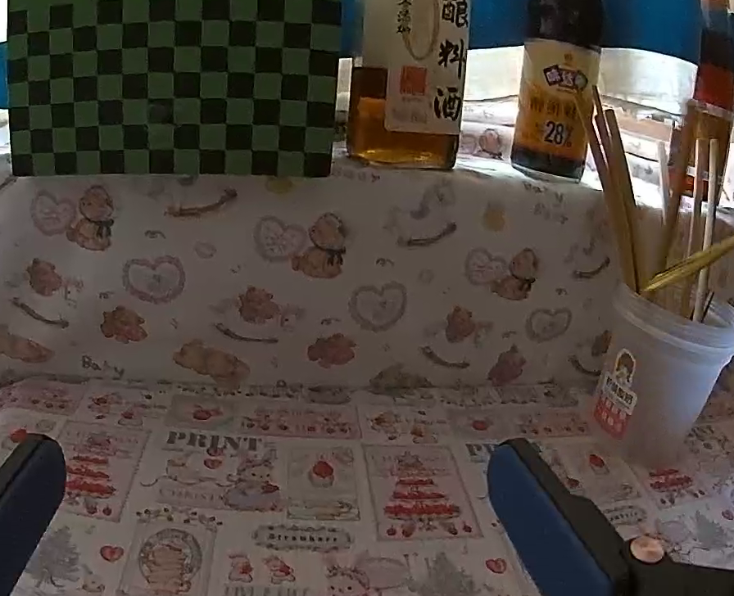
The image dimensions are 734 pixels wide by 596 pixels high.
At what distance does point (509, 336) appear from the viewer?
34.4cm

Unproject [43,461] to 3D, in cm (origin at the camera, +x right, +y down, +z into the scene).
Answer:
(-6.5, 3.5, 8.4)

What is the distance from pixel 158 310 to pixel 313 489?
0.447 ft

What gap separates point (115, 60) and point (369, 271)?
0.599ft

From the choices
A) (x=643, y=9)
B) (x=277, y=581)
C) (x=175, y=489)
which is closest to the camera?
(x=277, y=581)

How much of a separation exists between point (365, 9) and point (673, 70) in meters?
0.225

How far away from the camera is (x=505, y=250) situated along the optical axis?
0.314 metres

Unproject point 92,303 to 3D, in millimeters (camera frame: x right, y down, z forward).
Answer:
(-161, 3, 266)

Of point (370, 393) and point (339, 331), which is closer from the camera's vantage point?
point (339, 331)

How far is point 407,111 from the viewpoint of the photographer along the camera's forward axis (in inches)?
11.09

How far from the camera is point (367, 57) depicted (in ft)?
0.894

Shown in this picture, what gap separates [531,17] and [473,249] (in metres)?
0.182

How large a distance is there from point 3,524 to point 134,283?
216 mm

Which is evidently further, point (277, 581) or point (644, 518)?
point (644, 518)

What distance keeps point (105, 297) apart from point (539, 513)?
0.855ft

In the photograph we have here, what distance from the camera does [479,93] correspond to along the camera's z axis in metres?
0.359

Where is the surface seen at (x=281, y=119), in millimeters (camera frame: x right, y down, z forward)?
(-40, -88, 235)

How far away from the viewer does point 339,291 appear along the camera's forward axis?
295 millimetres

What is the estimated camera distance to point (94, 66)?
200mm

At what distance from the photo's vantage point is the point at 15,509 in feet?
0.231

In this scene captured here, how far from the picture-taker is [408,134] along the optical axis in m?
0.289

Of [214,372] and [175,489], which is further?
[214,372]

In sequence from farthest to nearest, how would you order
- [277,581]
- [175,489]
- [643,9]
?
[643,9] > [175,489] > [277,581]
